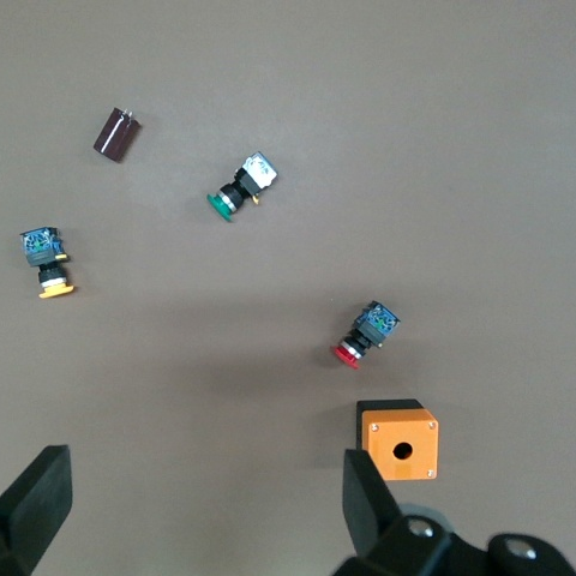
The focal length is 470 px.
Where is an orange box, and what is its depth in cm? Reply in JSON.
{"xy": [397, 431], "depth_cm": 51.2}
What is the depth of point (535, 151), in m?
0.52
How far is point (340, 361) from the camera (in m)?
0.56
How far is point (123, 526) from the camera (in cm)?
60.7
